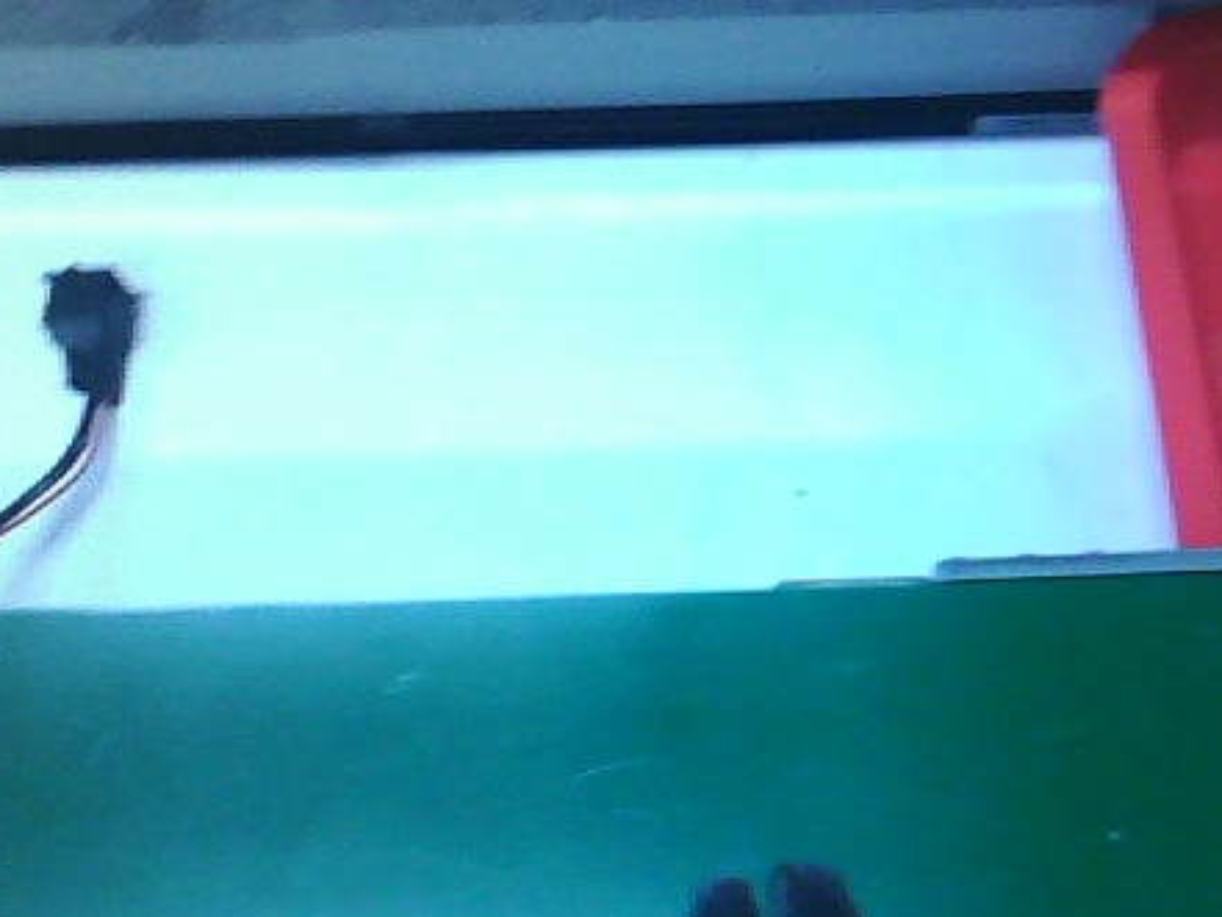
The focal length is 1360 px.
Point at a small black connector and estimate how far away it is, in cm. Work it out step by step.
Location: (90, 308)
Edges: (80, 392), (96, 268)
Size in the image = √((96 - 80)² + (392 - 268)²) = 125 px
True size ≈ 3.5 cm
Depth = focal length × true size / size in the image = 1360 × 3.5 / 125 = 38.1 cm
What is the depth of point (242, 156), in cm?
41.8
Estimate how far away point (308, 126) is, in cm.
41.7
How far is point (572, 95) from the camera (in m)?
0.406
